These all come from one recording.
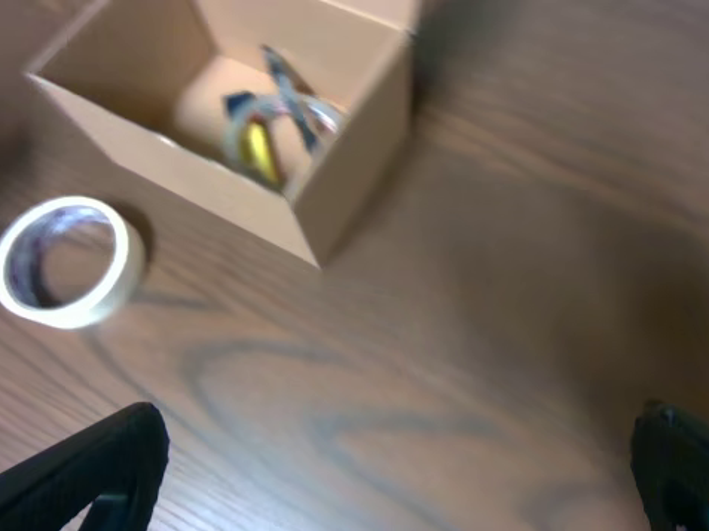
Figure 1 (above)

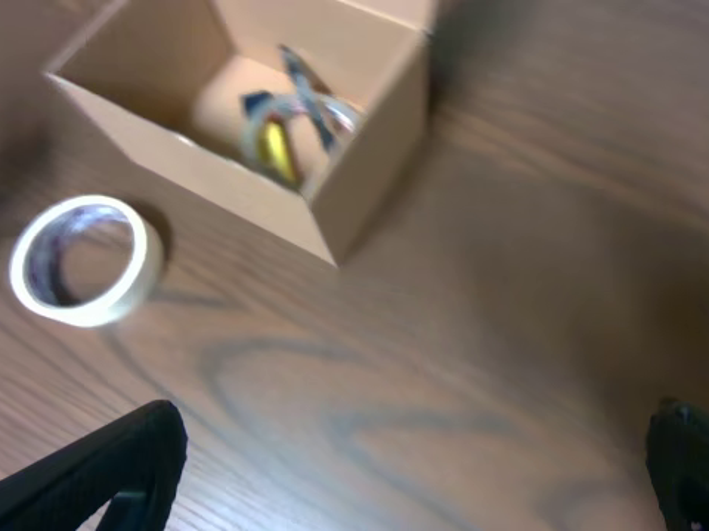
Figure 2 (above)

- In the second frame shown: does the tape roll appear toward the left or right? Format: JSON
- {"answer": "left"}
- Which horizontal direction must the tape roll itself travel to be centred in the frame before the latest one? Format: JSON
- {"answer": "right"}
